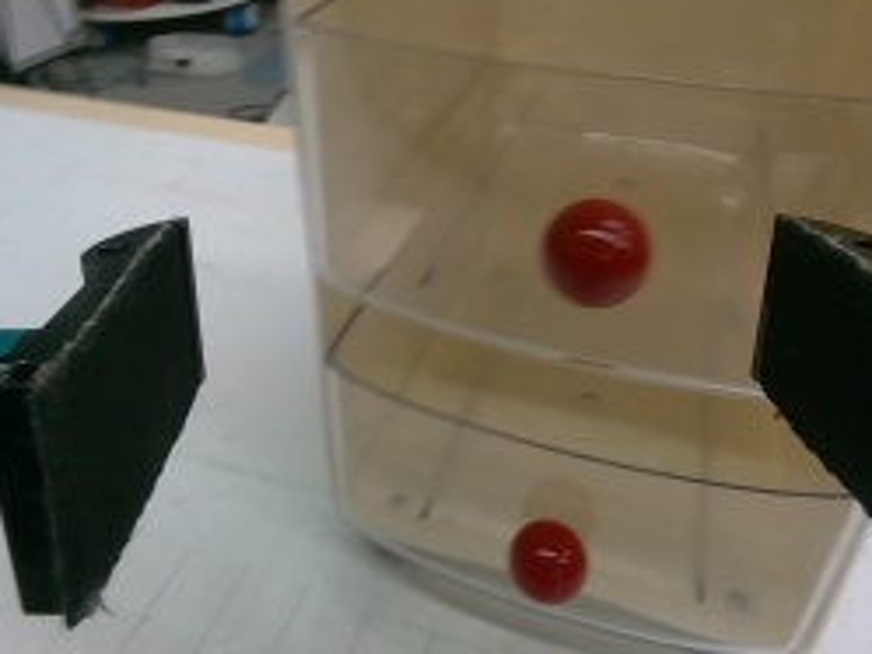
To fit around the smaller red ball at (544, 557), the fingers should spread 16 millimetres.
